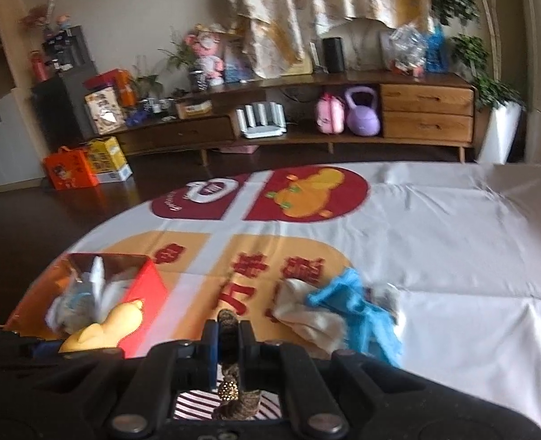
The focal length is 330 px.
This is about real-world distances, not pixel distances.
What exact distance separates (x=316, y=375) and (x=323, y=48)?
6.501 feet

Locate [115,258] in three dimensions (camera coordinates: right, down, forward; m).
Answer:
(-0.226, 0.054, 0.449)

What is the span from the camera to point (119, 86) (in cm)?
215.1

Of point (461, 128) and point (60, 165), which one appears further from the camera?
point (60, 165)

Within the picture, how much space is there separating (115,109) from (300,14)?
1418 millimetres

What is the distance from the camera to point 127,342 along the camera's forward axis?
0.352 meters

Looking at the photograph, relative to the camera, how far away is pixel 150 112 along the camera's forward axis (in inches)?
85.09

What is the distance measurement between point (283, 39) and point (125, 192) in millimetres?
1364

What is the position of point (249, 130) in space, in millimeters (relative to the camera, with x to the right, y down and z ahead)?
(-122, -542, 1977)

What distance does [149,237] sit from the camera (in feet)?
1.935

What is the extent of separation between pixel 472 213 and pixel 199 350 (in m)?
0.552

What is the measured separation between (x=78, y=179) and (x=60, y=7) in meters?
1.507

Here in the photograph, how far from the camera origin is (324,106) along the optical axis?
170.4 centimetres

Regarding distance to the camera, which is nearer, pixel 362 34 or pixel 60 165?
pixel 362 34

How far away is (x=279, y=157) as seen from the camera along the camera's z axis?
2.030m

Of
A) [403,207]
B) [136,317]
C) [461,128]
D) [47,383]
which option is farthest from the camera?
[461,128]

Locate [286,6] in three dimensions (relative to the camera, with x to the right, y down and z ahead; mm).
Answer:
(126, -1189, 1587)

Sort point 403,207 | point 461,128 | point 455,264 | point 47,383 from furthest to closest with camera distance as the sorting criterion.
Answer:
point 461,128, point 403,207, point 455,264, point 47,383

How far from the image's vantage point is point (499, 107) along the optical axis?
1.354 meters

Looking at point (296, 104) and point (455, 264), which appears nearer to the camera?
point (455, 264)

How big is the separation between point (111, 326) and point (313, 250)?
0.311 metres

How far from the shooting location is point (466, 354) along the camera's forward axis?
0.969ft

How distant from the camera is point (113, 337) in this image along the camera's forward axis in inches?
9.72
